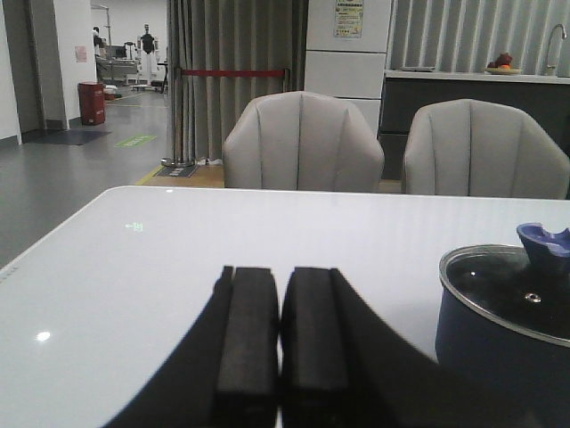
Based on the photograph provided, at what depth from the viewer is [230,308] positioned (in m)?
0.095

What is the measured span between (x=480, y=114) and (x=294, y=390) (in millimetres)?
1411

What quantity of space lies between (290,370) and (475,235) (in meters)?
0.709

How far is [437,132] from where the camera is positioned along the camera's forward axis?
1.305 m

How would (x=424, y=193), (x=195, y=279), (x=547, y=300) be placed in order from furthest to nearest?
(x=424, y=193)
(x=195, y=279)
(x=547, y=300)

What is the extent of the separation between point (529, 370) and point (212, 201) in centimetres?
60.5

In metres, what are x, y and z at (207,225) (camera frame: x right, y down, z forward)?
(-0.127, 0.050, 0.712)

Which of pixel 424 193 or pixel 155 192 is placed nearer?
pixel 155 192

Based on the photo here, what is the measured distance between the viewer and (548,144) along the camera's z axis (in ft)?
4.076

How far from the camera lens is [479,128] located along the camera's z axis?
132.7cm

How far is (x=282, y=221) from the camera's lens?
2.442 ft

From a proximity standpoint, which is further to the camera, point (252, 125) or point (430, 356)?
point (252, 125)

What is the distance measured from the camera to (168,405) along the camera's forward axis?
0.064 meters

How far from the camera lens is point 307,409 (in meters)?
0.076

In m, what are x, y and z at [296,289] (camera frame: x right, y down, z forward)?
(0.002, 0.023, 0.104)

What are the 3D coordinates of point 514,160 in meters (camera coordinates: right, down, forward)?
(0.672, -0.101, 1.295)

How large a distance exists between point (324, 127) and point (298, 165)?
0.139 meters

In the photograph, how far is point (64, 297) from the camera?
487 mm

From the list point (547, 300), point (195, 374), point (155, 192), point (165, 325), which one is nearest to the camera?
point (195, 374)

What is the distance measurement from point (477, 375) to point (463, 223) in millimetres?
460

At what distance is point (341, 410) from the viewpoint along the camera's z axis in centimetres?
7.7

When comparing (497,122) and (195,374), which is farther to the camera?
(497,122)

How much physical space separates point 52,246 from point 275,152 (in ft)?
2.649
